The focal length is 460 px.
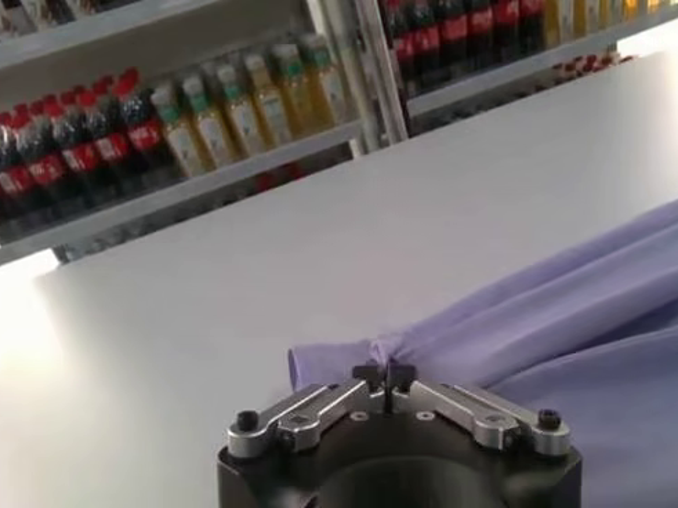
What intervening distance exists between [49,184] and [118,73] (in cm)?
41.8

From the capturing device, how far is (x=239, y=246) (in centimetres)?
45.6

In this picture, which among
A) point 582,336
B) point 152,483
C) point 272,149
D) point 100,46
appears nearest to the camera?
point 152,483

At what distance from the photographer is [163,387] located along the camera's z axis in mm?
298

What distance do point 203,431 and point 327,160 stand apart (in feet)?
3.761

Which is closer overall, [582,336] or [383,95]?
[582,336]

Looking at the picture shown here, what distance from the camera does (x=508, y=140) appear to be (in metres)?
0.495

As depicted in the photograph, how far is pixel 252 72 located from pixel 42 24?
16.06 inches

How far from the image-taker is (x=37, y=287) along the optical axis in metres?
0.514

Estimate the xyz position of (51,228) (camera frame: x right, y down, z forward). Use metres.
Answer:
(-0.631, -0.056, 1.018)

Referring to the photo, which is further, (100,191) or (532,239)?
(100,191)

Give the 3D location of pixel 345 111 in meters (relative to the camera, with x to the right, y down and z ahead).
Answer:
(0.017, -0.335, 1.075)

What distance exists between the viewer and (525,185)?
393 mm

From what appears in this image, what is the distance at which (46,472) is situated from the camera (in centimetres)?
26.1

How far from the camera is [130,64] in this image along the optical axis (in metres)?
1.244

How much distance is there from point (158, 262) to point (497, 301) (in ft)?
1.147

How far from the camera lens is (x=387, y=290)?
31.8 centimetres

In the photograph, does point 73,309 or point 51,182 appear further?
point 51,182

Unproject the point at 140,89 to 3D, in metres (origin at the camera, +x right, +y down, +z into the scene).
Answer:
(-0.444, -0.368, 1.035)

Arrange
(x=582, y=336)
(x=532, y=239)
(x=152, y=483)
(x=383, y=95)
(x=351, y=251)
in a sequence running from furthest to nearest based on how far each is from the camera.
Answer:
(x=383, y=95), (x=351, y=251), (x=532, y=239), (x=582, y=336), (x=152, y=483)

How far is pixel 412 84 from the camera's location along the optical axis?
1107 mm

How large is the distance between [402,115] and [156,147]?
54.7cm

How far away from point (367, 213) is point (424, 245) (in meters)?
0.094
